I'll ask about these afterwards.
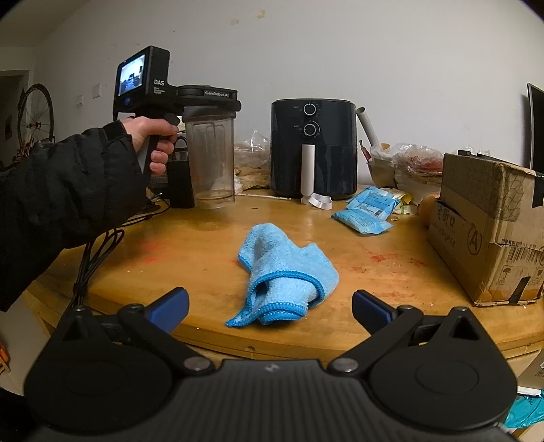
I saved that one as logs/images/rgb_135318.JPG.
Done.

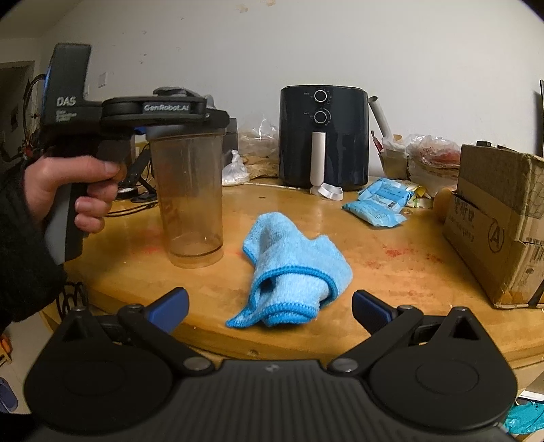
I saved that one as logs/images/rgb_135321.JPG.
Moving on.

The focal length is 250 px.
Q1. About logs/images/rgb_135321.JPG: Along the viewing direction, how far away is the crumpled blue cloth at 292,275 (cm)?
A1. About 19.0 centimeters.

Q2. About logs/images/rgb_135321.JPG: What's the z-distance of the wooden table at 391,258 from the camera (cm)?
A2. About 31.9 centimeters.

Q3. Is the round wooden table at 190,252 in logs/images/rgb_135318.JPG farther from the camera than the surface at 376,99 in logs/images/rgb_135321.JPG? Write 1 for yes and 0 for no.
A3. 0

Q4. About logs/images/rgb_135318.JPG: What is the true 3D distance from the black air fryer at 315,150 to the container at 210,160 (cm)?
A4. About 31.9 centimeters.

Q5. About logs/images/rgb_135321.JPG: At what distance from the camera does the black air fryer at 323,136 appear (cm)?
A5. About 57.7 centimeters.

